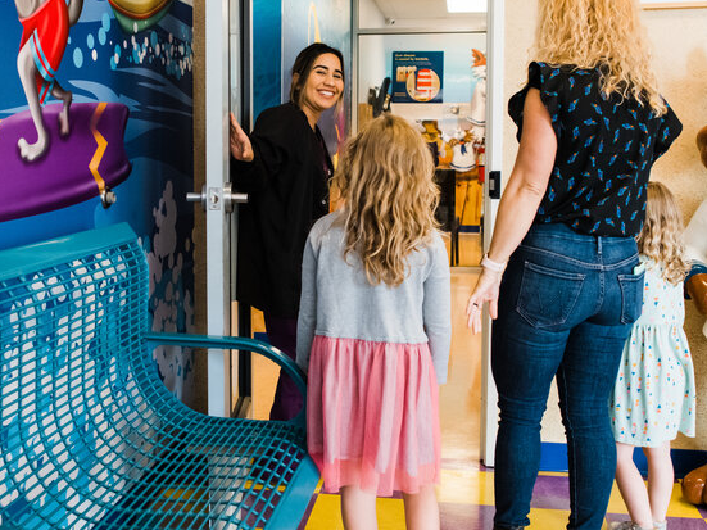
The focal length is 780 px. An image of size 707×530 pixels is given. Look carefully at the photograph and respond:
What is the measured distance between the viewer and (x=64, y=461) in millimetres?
1488

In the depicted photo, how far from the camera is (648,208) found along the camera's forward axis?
2219 mm

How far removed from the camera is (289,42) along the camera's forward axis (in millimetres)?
4132

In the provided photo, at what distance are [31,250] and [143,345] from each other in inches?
18.7

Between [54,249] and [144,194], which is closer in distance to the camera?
[54,249]

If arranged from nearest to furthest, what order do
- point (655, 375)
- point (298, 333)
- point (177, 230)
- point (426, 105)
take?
point (298, 333)
point (655, 375)
point (177, 230)
point (426, 105)

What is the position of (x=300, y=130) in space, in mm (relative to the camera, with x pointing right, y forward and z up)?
(-164, 2370, 417)

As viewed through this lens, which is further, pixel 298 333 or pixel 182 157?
pixel 182 157

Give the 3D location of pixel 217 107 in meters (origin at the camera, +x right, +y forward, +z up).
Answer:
(-0.34, 1.89, 0.39)

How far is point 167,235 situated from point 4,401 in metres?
1.26

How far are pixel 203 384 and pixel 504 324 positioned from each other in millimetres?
1414

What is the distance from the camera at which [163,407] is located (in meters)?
1.86

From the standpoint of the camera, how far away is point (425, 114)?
7086mm

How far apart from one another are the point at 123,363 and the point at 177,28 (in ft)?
4.35

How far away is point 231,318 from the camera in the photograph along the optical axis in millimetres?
2134

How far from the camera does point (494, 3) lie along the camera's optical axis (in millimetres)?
2705

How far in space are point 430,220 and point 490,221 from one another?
1.11 meters

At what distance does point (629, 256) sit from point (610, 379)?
1.03 feet

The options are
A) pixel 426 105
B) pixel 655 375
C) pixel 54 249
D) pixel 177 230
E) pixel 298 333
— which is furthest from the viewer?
pixel 426 105

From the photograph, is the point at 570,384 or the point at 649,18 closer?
the point at 570,384

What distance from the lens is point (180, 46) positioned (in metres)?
2.65

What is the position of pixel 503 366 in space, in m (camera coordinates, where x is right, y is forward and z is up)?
(0.37, 1.99, -0.25)

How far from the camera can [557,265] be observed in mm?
1883
